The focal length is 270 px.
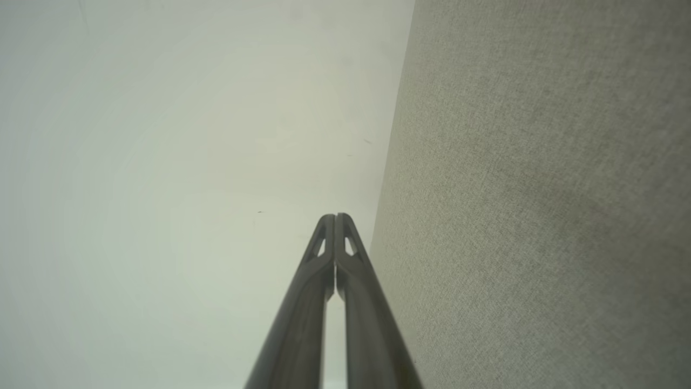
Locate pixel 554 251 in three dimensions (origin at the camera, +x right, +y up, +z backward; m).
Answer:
(0.110, -0.020, -0.137)

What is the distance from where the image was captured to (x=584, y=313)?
0.121m

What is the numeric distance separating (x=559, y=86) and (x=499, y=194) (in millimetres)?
68

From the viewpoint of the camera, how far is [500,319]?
172 millimetres

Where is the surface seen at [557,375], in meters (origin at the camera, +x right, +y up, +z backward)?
(0.111, -0.085, -0.133)

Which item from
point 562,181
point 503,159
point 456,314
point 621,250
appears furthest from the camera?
point 456,314

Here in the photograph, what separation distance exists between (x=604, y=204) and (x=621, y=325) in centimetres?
5.2

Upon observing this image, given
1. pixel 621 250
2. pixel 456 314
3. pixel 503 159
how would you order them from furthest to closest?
pixel 456 314, pixel 503 159, pixel 621 250

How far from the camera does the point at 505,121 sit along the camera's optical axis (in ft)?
0.563

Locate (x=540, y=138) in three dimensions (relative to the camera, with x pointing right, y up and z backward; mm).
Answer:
(110, 43, -146)

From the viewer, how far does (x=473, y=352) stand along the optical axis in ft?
0.645

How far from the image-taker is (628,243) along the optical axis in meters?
0.105

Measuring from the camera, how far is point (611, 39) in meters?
0.110

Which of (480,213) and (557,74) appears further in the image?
(480,213)

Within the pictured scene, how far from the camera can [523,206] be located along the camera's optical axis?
156 millimetres

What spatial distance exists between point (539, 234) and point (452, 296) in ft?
0.326

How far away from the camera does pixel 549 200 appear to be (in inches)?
5.51

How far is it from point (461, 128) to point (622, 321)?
0.163 m

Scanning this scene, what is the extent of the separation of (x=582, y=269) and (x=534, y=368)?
0.067 m

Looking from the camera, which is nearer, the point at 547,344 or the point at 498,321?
the point at 547,344

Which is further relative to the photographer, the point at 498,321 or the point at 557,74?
the point at 498,321

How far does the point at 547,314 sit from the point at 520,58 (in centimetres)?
15.3

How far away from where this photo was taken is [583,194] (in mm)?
123
